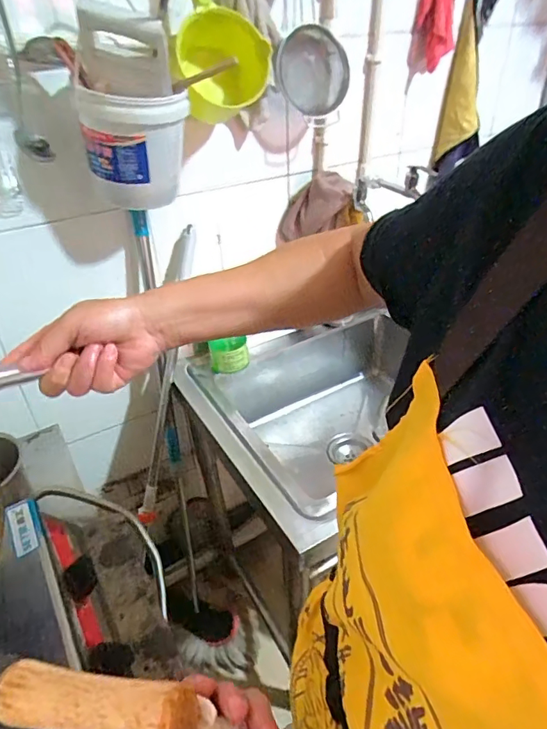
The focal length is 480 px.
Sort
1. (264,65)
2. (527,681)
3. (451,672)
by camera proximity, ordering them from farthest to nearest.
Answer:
(264,65) → (451,672) → (527,681)

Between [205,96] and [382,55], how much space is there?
18.66 inches

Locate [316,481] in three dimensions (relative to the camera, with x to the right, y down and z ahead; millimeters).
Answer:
(104, 282, 1166)

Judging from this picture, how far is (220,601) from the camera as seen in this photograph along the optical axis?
139.9 cm

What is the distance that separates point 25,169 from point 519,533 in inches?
34.18

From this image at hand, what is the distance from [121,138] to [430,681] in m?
0.752

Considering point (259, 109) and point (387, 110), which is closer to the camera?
point (259, 109)

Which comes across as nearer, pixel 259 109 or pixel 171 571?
pixel 259 109

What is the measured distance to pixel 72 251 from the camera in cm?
92.3

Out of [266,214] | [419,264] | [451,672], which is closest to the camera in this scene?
[451,672]

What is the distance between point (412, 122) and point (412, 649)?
120.0 centimetres

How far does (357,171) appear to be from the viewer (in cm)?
115.3

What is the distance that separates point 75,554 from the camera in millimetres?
609

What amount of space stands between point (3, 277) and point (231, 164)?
0.496 m

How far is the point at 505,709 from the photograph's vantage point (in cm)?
19.6

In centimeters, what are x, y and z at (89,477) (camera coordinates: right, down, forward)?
(-46.1, 28.4, 121.1)

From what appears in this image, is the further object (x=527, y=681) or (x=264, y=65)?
(x=264, y=65)

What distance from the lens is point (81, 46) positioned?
2.293ft

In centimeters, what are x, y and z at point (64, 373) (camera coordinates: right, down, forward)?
(-17.1, 0.8, 39.4)

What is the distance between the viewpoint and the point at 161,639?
57.0 centimetres

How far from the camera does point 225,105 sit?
0.850 meters

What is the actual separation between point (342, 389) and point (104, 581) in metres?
0.825

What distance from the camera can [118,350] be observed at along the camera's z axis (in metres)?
0.405
